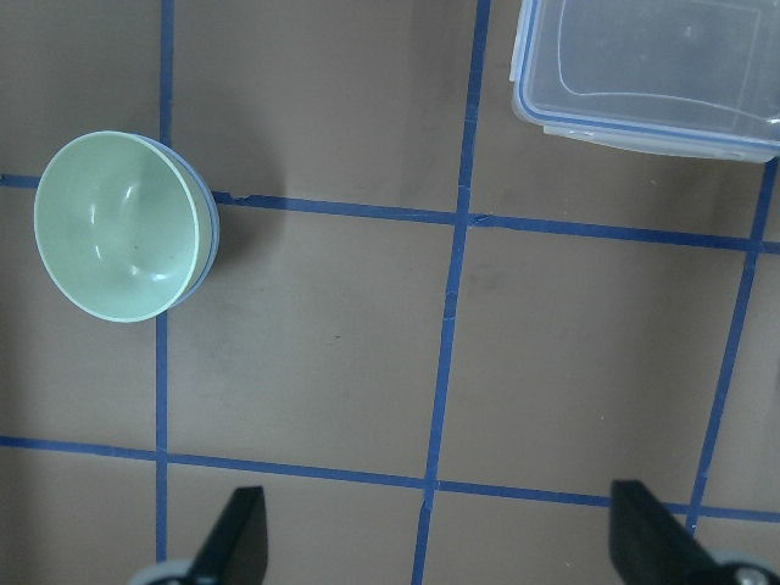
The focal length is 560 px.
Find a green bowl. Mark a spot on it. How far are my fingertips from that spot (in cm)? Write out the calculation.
Where the fingertips would meet: pixel (435, 500), depth ≈ 16.0 cm
Green bowl: pixel (116, 226), depth ≈ 47.1 cm
Forward = object depth - fingertip depth = 47.1 - 16.0 = 31.1 cm
Right of the fingertips ≈ -24.6 cm
Down from the fingertips ≈ -11.2 cm
Straight-line distance = √(forward² + right² + down²) = √(31.1² + (-24.6)² + (-11.2)²) = 41.2 cm
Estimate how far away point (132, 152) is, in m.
0.431
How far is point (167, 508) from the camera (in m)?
0.525
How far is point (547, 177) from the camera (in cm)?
45.3
